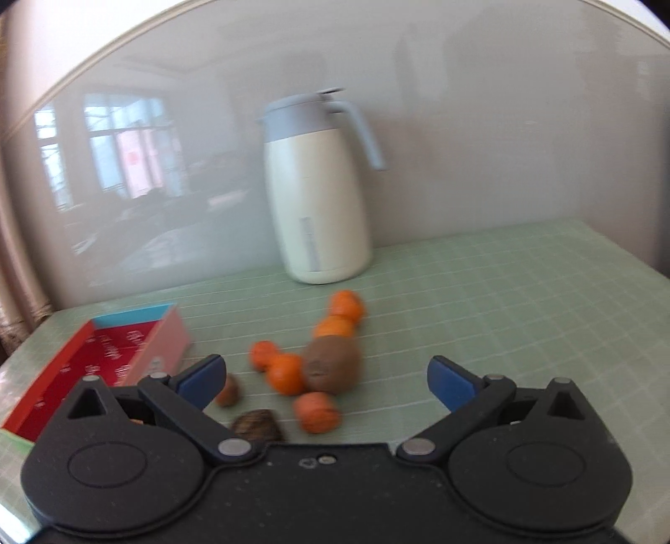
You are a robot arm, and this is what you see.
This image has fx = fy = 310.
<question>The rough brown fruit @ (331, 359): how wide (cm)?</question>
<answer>4.6 cm</answer>
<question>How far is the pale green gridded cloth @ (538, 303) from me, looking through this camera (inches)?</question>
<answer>11.7 in</answer>
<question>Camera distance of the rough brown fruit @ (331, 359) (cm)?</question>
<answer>22.7 cm</answer>
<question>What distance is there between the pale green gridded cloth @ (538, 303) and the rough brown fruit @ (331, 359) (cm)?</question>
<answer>25.1 cm</answer>
